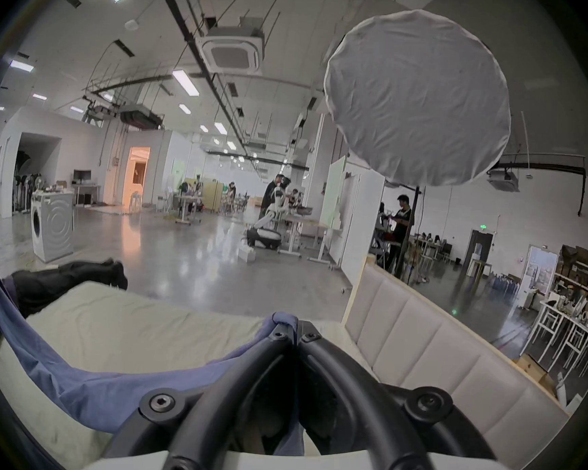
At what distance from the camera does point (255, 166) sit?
6880 millimetres

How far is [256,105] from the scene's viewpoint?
20.078ft

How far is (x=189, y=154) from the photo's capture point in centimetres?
640.6

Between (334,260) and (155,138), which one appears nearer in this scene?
(334,260)

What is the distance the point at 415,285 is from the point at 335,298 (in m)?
2.526

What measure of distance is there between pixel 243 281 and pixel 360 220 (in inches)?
75.30

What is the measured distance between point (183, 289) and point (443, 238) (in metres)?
8.624

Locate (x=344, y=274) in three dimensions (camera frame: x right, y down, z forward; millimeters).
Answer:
(893, 686, 3266)

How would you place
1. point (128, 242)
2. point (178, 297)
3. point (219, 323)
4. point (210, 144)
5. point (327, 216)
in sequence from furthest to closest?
1. point (210, 144)
2. point (327, 216)
3. point (128, 242)
4. point (178, 297)
5. point (219, 323)

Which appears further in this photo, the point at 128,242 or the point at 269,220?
the point at 269,220

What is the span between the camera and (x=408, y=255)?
3782mm

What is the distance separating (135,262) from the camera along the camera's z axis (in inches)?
79.29

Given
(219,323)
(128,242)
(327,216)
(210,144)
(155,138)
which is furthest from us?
(210,144)

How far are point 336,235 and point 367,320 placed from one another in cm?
326.6

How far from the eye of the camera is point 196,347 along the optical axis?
56.6 cm

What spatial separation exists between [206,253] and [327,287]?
1996 mm

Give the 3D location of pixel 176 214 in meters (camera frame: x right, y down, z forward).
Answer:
(-3.796, -0.700, 5.480)

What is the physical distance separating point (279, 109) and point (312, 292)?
261.44 inches

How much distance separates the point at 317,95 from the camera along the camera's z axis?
5.043 metres

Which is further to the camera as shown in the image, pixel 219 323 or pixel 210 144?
pixel 210 144

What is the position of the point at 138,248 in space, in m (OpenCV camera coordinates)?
(-2.547, 0.199, 2.475)

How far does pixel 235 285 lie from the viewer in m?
2.150

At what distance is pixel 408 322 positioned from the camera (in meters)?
0.496
